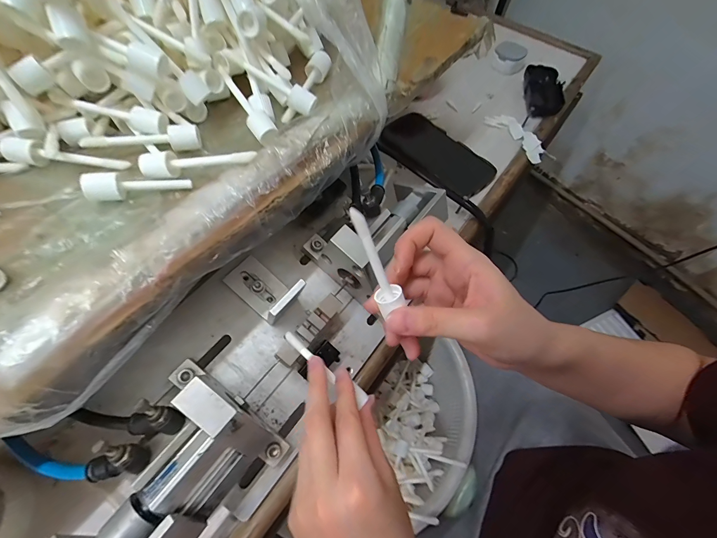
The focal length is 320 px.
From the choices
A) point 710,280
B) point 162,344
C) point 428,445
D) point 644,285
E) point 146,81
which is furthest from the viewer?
point 644,285

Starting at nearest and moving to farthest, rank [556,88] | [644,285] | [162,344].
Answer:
[162,344], [556,88], [644,285]

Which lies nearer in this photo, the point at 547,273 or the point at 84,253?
the point at 84,253

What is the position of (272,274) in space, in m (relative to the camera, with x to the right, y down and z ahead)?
(-0.081, 0.005, 0.308)

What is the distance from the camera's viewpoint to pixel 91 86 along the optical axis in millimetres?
238

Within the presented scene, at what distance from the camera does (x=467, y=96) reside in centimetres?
55.2

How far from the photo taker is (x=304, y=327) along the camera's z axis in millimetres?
275

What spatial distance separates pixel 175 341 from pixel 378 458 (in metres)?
0.19

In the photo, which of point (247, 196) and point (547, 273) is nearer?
point (247, 196)

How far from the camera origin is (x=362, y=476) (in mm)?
185

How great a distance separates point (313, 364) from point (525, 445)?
320 mm

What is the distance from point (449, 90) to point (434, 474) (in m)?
0.60

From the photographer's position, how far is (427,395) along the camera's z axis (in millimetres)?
561

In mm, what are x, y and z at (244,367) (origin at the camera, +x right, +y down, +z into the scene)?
(-99, 86, 282)

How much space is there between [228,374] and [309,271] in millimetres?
116

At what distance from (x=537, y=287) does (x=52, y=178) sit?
1.53 meters

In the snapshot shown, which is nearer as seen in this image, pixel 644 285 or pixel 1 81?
pixel 1 81

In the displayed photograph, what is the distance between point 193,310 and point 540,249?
1390 mm

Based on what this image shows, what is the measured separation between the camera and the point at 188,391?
20.6 centimetres

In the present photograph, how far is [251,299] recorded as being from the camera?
0.29 meters

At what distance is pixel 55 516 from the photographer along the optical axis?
0.862 ft

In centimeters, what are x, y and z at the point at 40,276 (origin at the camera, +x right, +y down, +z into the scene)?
(-19.7, 0.4, 20.1)

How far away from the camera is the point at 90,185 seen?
0.700ft
